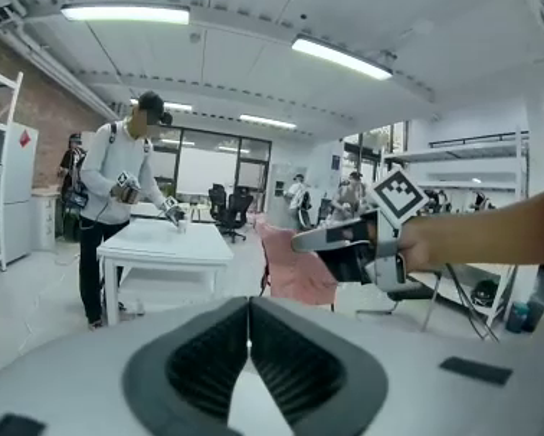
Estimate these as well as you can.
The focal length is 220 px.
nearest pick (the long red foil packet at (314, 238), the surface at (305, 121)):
Not in view
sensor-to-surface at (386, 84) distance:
2.64 m
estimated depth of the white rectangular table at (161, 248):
0.91 m
